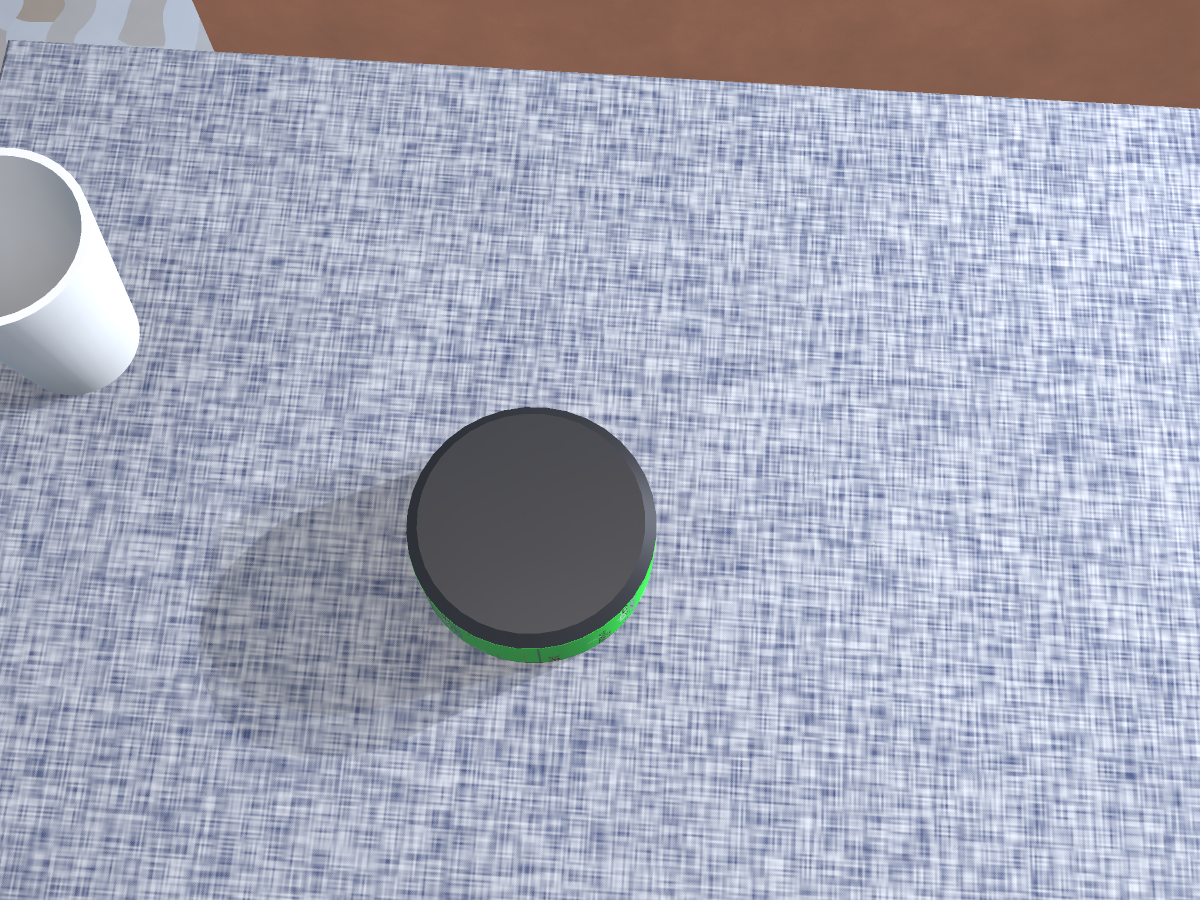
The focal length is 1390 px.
Need depth of the cup located at (34, 258) from the camera.
51.0 cm from the camera.
What depth would a depth sensor at the camera report for the can located at (532, 534)?
Approximately 46.7 cm.
how much deeper in the frame is the surface at (46, 128) than the surface at (603, 467)
It's 8.3 cm farther away.
Give me the range from the camera to the surface at (661, 530).
About 50.4 cm from the camera.
quick q: the surface at (521, 560) under 100 cm from the cam? Reply YES or NO.
YES
Range to the surface at (17, 230)?
49.5 cm from the camera.
Estimate depth: the surface at (571, 453).
Maybe 47.6 cm.
